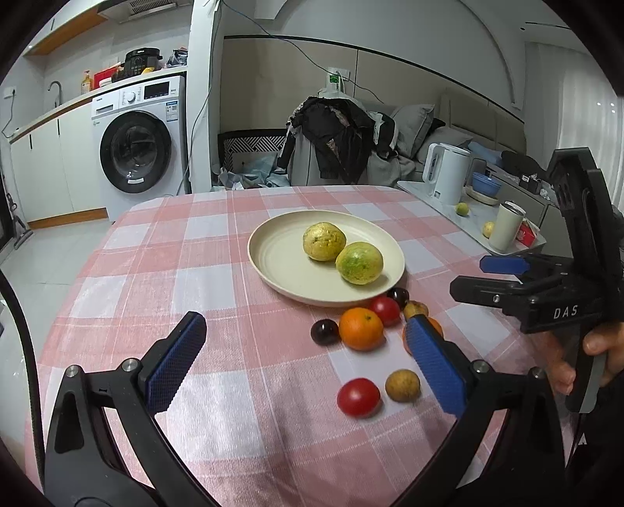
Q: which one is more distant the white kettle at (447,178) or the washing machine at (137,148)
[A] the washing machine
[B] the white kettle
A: [A]
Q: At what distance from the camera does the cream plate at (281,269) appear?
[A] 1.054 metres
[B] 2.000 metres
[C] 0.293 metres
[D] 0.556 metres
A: [C]
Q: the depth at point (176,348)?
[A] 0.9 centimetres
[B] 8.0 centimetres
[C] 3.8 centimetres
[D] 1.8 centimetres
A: [B]
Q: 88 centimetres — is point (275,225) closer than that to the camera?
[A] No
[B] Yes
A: [B]
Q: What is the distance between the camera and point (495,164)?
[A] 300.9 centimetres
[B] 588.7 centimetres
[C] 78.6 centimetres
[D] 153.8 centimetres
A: [D]
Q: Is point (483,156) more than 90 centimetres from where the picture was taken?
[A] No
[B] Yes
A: [B]
